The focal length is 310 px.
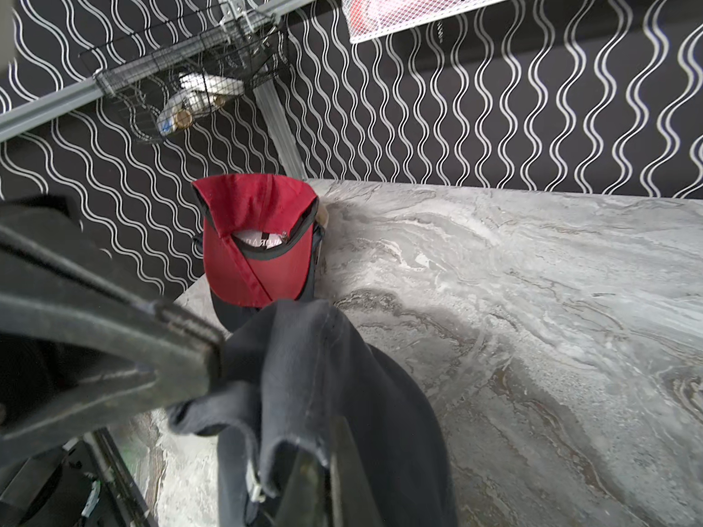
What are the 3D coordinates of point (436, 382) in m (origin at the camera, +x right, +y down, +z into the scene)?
(0.102, 0.135, 0.385)

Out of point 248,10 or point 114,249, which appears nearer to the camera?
point 114,249

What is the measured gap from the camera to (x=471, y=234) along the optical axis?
0.56 metres

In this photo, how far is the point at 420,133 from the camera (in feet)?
2.19

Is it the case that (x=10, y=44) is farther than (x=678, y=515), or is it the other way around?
(x=678, y=515)

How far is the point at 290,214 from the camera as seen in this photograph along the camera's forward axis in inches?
20.58

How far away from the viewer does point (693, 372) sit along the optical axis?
33.2 centimetres

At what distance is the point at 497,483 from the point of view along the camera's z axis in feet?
0.99

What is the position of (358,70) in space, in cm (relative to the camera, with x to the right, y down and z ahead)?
(1.2, -38.9, 65.9)

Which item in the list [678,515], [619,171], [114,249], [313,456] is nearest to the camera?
[313,456]

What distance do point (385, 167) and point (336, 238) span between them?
233 mm

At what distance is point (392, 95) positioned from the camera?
2.136ft

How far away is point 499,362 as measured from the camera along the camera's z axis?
1.259 feet

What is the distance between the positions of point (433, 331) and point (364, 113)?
0.50 m

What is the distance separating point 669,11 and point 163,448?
2.779 ft

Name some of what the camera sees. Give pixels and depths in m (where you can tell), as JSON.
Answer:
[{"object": "small silvery buckle", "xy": [254, 489]}, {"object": "red cap", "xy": [256, 247], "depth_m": 0.513}]

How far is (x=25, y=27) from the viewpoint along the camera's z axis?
0.45 m

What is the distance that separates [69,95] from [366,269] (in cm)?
59.0
